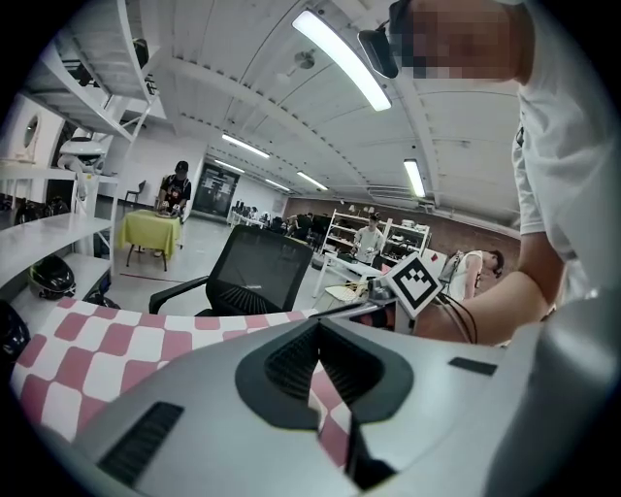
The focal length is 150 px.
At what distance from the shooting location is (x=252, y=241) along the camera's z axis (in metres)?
0.775

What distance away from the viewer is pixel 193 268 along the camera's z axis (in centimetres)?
183.5

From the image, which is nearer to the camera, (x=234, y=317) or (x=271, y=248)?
(x=234, y=317)

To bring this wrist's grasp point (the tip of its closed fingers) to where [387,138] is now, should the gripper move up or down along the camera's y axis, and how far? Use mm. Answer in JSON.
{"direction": "up", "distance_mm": 1861}

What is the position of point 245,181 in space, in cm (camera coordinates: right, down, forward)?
(-235.8, -236.6, 465.5)

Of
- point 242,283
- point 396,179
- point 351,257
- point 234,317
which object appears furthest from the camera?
point 396,179

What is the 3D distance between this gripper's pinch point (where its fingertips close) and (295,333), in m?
0.033

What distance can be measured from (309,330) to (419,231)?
3.828 m

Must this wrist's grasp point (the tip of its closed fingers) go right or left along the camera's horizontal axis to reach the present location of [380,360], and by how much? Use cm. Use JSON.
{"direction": "right", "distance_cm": 2.4}

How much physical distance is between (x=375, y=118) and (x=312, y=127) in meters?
1.178

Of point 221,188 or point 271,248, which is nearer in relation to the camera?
point 271,248

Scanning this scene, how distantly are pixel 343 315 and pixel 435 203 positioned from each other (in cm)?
415.5

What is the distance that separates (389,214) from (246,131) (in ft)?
14.514

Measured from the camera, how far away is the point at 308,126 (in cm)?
230.2

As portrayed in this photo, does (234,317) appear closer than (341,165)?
Yes

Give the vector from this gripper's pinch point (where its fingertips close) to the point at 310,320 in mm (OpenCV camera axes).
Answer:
(-9, 0, -10)

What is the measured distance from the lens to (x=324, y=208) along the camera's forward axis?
4.838 meters

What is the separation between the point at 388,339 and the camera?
0.068 m

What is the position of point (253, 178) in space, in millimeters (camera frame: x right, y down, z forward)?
(-2092, -2478, 4705)

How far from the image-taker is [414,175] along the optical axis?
2021mm

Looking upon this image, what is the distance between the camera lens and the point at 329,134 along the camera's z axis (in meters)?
2.368

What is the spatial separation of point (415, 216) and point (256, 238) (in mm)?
4227

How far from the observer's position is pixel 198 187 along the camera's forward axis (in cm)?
430.1

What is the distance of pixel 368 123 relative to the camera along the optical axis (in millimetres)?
1777

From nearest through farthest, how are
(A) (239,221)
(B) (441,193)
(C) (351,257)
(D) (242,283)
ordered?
(D) (242,283), (C) (351,257), (B) (441,193), (A) (239,221)

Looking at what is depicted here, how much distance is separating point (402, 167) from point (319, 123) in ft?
6.061

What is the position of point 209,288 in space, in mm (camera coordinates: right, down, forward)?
(-557, 220, 678)
